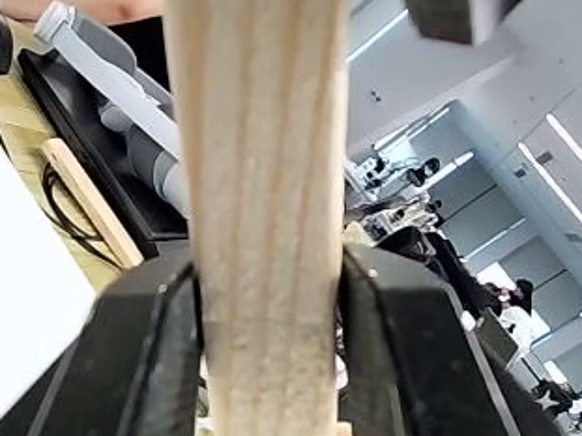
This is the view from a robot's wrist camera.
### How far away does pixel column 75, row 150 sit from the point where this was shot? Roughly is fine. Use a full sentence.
The distance from the camera to pixel column 75, row 150 comes out to 53 cm.

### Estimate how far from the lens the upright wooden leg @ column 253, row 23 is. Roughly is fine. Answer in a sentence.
From the lens, the upright wooden leg @ column 253, row 23 is about 7 cm away.

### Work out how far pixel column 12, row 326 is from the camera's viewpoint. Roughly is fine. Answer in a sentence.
Seen from the camera, pixel column 12, row 326 lies at a depth of 33 cm.

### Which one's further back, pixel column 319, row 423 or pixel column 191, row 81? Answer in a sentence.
Seen from the camera, of pixel column 319, row 423 and pixel column 191, row 81 the further one is pixel column 319, row 423.

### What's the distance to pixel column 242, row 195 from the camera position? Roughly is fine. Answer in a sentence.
The distance from the camera to pixel column 242, row 195 is 8 cm.

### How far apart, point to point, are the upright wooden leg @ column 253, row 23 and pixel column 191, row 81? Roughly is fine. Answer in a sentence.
The actual distance between the upright wooden leg @ column 253, row 23 and pixel column 191, row 81 is close to 1 cm.

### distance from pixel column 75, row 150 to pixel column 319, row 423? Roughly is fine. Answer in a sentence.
The 3D distance between pixel column 75, row 150 and pixel column 319, row 423 comes to 49 cm.

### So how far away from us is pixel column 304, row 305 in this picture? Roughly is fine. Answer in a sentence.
The distance from the camera to pixel column 304, row 305 is 9 cm.

